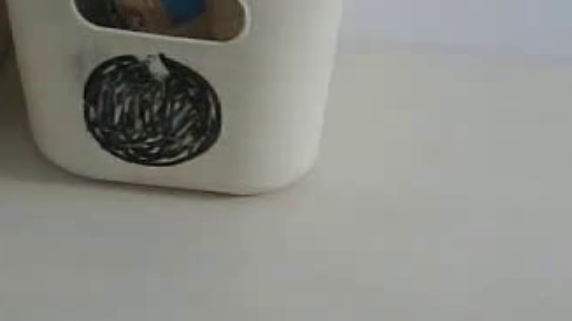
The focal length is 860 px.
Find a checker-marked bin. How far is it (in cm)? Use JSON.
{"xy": [128, 107], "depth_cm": 43.4}
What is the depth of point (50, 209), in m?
0.445
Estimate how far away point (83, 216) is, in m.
0.445
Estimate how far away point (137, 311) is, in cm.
39.2
